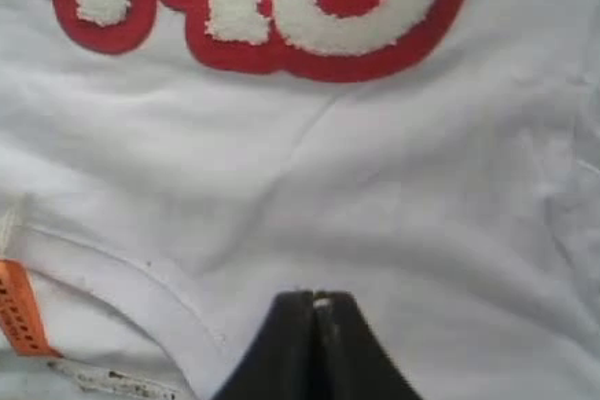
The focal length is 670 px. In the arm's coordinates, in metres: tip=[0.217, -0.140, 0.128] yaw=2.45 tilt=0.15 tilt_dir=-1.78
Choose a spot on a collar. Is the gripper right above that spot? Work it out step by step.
Collar: at (121, 289)
Going straight down, the gripper lands at: (341, 164)
Gap right in the image ≈ -0.090 m
Gap up in the image ≈ -0.055 m
Image right, in the arm's axes = (cos(yaw), sin(yaw)) = (cos(2.45), sin(2.45)) = (-0.770, 0.638)
Image up, in the arm's axes = (-sin(yaw), cos(yaw)) = (-0.638, -0.770)
Move = gap right × image right + gap up × image up = -0.090 × (-0.770, 0.638) + (-0.055) × (-0.638, -0.770) = (0.104, -0.015) m
Target = tip + move = (0.217, -0.140) + (0.104, -0.015) = (0.321, -0.155) m
Distance to move = √(0.104² + (-0.015)²) = 0.105 m
Lined up (within 0.02 m)? 0.105 ≥ 0.02, so no
